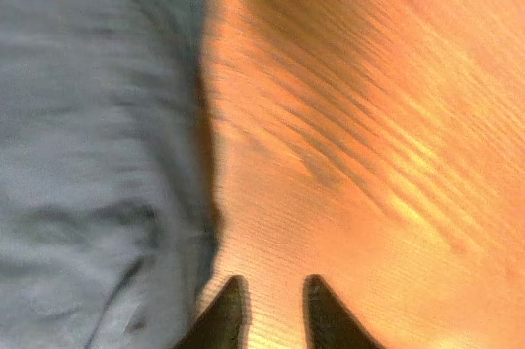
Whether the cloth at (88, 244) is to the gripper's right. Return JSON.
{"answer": false}
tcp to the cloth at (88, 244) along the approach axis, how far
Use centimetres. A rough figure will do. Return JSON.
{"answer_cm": 11}
